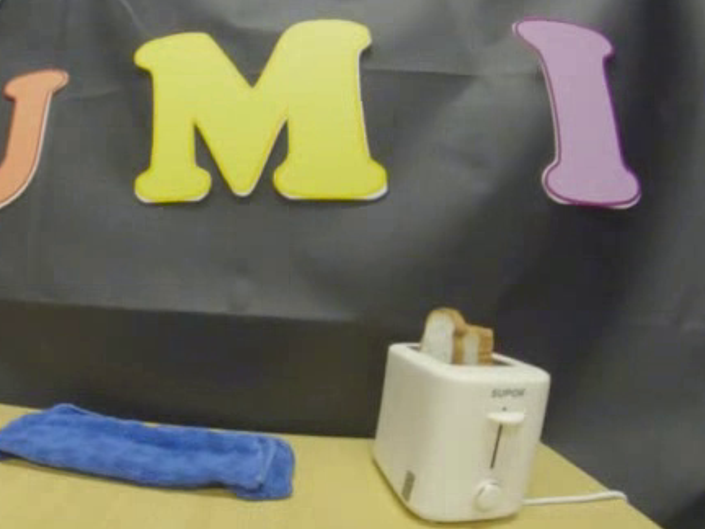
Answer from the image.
What's the distance to the spot at (289, 168) from the camera position (mm)? roughly 705 mm
Report the depth value at the spot at (400, 399). Report lengths in mm. roughly 554 mm
depth from camera for the spot at (552, 340)
Report lengths in mm. roughly 672 mm
How far off is the spot at (537, 518) from whoever took this picture (mm)? roughly 461 mm
